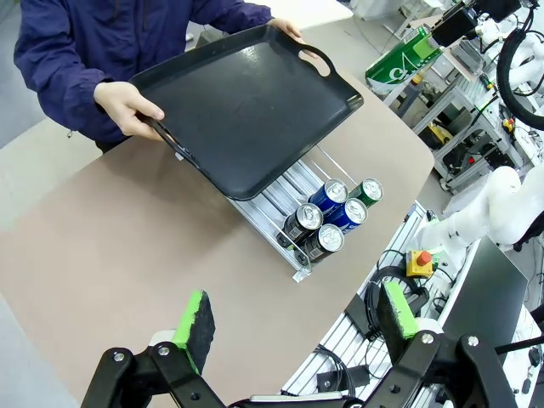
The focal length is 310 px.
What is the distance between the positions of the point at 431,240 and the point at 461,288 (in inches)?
8.09

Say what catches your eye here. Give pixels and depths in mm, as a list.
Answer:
- tray (246, 103): 549 mm
- rack (274, 202): 671 mm

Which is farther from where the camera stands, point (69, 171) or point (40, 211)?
point (69, 171)

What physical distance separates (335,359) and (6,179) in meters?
1.801

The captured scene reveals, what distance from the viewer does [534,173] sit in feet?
1.837

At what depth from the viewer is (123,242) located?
53.7cm

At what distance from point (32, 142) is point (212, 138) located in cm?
159.1

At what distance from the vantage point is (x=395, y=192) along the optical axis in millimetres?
827

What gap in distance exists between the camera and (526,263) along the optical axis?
8.224 feet

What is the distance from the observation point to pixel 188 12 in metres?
0.623

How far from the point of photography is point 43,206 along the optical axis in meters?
0.502

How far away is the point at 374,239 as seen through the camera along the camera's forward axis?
0.732 m

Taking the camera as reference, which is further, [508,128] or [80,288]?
[508,128]

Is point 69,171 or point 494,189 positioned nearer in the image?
point 494,189

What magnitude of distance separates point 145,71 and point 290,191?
40.1cm

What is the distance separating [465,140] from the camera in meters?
2.252

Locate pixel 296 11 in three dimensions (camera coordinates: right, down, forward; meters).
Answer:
(0.104, -0.829, 1.116)

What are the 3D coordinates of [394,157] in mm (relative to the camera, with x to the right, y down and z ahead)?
(379, -155, 890)
